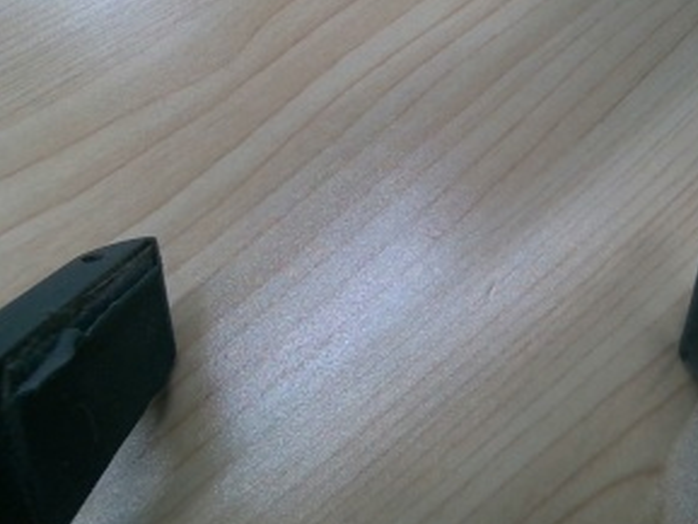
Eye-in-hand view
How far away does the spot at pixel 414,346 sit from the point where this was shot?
about 97 mm
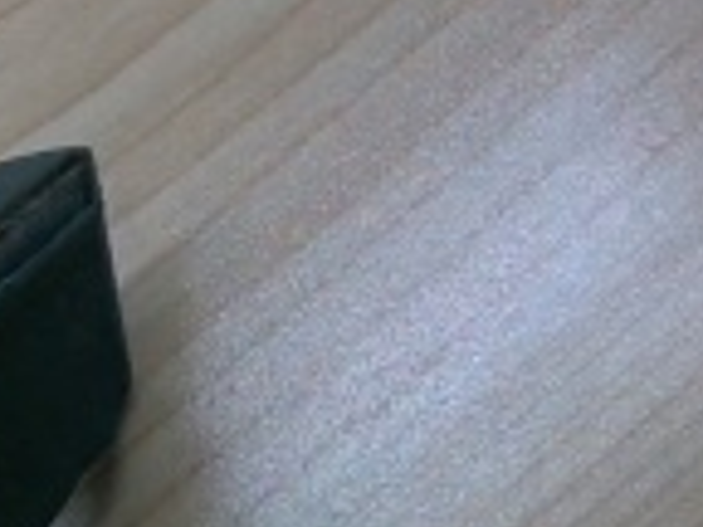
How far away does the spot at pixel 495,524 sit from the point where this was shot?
about 93 mm
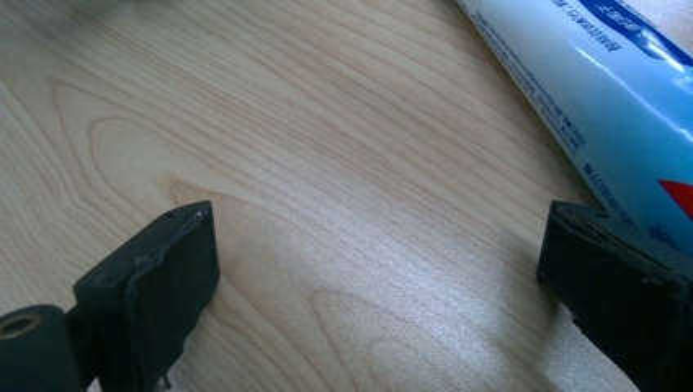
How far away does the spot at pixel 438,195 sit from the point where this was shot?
about 111 mm
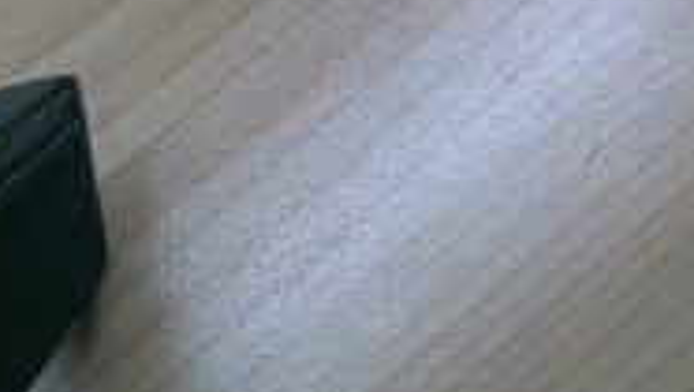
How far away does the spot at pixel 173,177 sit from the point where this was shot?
about 104 mm
